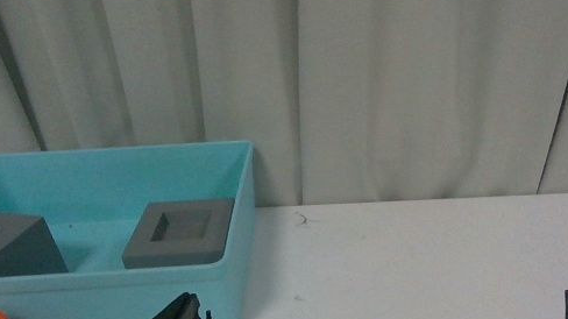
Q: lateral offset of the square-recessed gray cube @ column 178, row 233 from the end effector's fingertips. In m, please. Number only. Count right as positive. -0.156
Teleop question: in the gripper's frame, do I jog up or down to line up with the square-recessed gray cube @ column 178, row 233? down
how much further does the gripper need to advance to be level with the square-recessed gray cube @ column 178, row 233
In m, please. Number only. 0.291
